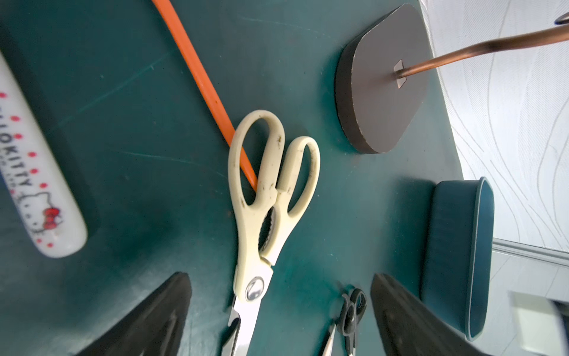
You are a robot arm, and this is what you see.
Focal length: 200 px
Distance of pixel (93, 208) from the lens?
~9.3 centimeters
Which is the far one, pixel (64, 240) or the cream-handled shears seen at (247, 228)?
The cream-handled shears seen at (247, 228)
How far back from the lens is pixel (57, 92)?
~8.5 centimeters
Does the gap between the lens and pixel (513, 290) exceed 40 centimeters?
Yes
